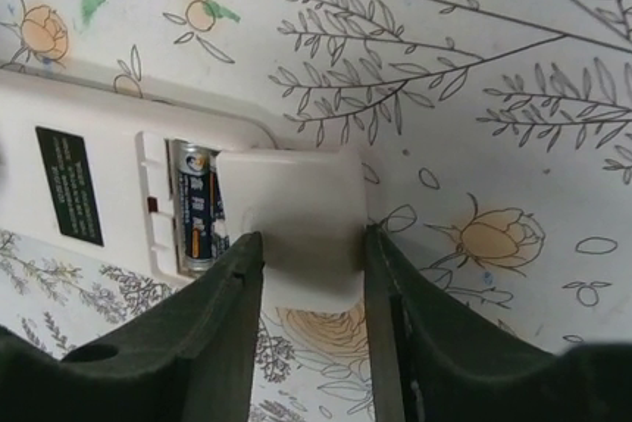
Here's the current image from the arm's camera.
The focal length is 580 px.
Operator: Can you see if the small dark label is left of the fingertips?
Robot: Yes
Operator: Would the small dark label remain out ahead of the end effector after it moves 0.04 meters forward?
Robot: No
